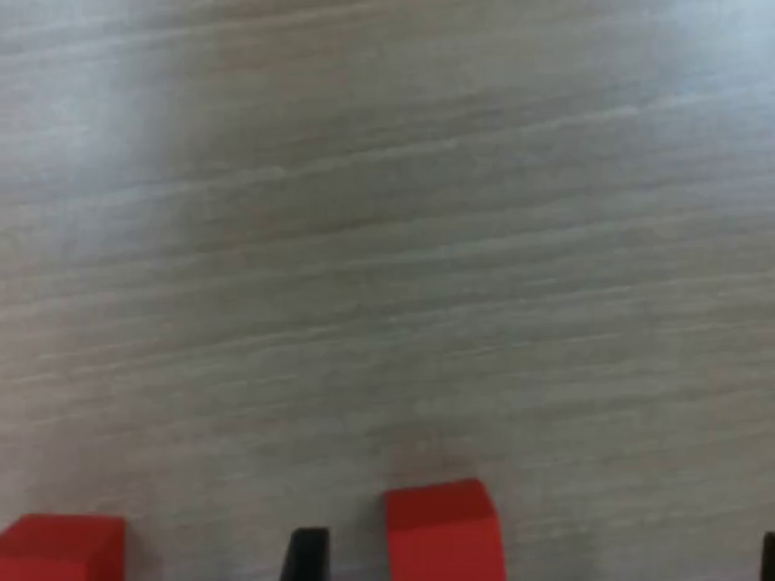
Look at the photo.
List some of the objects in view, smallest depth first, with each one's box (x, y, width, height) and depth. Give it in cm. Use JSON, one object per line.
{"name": "red cube", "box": [385, 479, 121, 102], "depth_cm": 16.6}
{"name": "red cube", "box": [0, 514, 125, 67], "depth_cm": 17.2}

